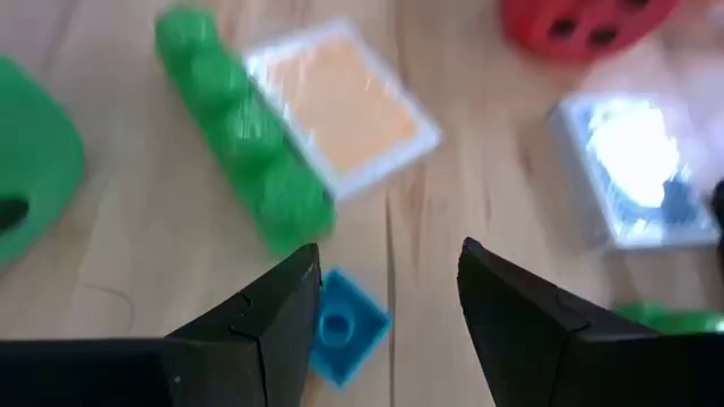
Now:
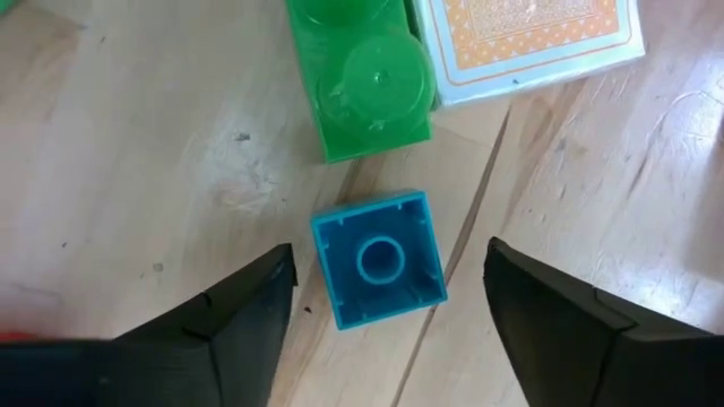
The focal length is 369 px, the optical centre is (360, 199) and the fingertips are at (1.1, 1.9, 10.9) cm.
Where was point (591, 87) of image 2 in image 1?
[430, 167]
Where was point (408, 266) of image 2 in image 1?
[358, 319]
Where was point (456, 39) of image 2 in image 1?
[330, 159]
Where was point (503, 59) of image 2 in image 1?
[362, 163]
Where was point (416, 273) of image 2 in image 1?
[367, 318]
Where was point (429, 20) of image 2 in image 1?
[313, 154]
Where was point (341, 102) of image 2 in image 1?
[272, 205]
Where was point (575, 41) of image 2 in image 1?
[399, 143]
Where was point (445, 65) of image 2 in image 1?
[328, 175]
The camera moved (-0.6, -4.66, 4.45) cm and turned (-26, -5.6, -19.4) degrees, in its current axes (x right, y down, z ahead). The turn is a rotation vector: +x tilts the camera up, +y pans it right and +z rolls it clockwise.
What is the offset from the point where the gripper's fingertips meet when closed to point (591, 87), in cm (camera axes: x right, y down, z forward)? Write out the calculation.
Same point in image 1: (430, 167)
Lens distortion: small
Corrected for the turn = (430, 167) rotated by (26, 5.6, 19.4) degrees = (521, 17)
Shift in x = 521 - 591 = -70 px
Pixels from centre = 521 - 360 = 161 px
Depth = (focal length * move right - pixels from centre * move ahead) / shift = (369 * (-0.6) - 161 * 4.45) / (-70) = (-221.4 - 716.45) / (-70) = -937.85 / (-70) = 13.4 cm
Right of the camera = (x - centre x) * depth / focal length = (591 - 360) * 13.4 / 369 = 8.4 cm
Down from the camera = (y - centre y) * depth / focal length = (87 - 199) * 13.4 / 369 = -4.1 cm
From the fingertips = (right, down, depth) - fingertips = (8.4, -4.1, 13.4) - (1.1, 1.9, 10.9) = (7.3, -6.0, 2.5) cm
Between the fingers? no
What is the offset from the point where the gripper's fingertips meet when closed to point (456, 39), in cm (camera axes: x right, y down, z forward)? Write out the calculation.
Same point in image 1: (330, 159)
Lens distortion: small
Corrected for the turn = (330, 159) rotated by (26, 5.6, 19.4) degrees = (414, -33)
Shift in y = -33 - 39 = -72 px
Pixels from centre = -33 - 199 = -232 px
Depth = (focal length * move down - pixels from centre * move ahead) / shift = (369 * (-4.66) - (-232) * 4.45) / (-72) = (-1719.54 - (-1032.4)) / (-72) = -687.14 / (-72) = 9.5 cm
Right of the camera = (x - centre x) * depth / focal length = (456 - 360) * 9.5 / 369 = 2.5 cm
Down from the camera = (y - centre y) * depth / focal length = (39 - 199) * 9.5 / 369 = -4.1 cm
From the fingertips = (right, down, depth) - fingertips = (2.5, -4.1, 9.5) - (1.1, 1.9, 10.9) = (1.4, -6.0, -1.4) cm
Between the fingers? no
